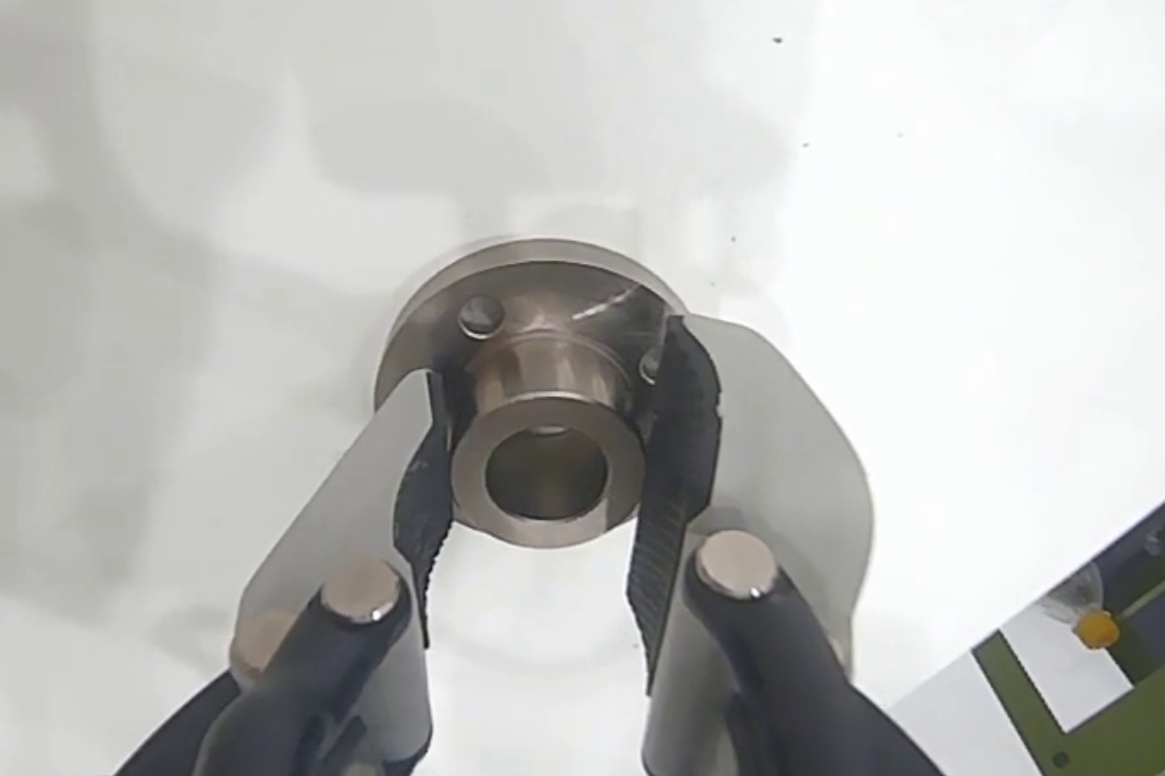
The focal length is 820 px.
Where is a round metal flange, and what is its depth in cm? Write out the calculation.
Location: (540, 338)
Endpoints: (486, 532), (554, 239)
Span in the image = √((554 - 486)² + (532 - 239)²) = 301 px
Actual span ≈ 4.5 cm
Depth = focal length · actual span / span in the image = 820 · 4.5 / 301 = 12.3 cm
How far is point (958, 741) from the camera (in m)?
1.213
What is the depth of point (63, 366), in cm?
13.1
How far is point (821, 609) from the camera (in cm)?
9.2
